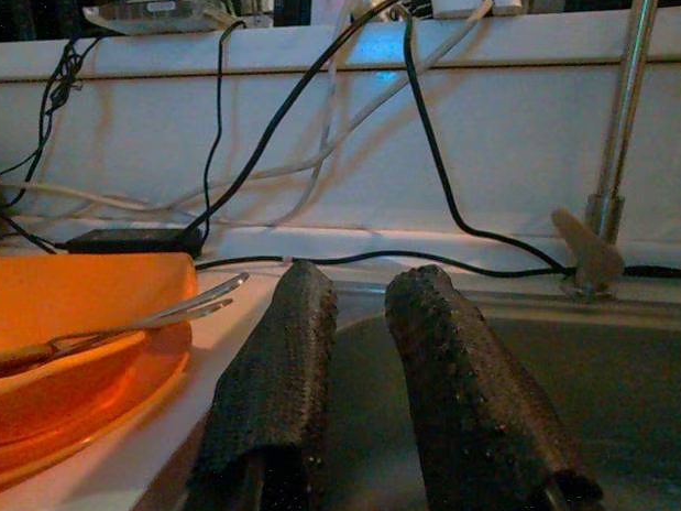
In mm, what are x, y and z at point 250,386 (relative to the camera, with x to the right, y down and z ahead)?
(-13, 19, 64)

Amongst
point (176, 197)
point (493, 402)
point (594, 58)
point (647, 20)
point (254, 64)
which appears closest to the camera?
point (493, 402)

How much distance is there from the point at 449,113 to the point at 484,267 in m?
0.153

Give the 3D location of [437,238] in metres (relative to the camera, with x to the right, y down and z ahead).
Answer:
(0.099, -0.018, 0.452)

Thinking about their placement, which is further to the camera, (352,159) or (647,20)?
(352,159)

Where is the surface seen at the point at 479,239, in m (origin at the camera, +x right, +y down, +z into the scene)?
(0.139, -0.016, 0.442)

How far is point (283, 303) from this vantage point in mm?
83

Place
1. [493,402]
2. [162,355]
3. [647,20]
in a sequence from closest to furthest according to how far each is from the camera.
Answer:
[493,402], [162,355], [647,20]

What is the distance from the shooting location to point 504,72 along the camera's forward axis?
39.6cm

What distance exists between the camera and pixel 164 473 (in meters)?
0.206

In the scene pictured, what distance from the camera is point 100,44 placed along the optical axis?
452mm

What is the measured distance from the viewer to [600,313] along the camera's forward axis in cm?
37.1

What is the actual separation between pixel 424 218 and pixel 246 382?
0.406m

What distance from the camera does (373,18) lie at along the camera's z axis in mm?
396

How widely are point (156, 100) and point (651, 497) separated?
1.950 ft

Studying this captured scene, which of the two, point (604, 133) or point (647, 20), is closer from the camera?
point (647, 20)

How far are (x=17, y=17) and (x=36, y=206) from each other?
0.228 metres

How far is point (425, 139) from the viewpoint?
1.391 feet

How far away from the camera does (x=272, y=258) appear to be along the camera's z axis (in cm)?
46.8

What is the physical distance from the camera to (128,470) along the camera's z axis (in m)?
0.207

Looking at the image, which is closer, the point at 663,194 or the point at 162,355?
the point at 162,355

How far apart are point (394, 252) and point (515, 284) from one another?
0.122 meters

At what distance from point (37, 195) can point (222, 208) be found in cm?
24.8
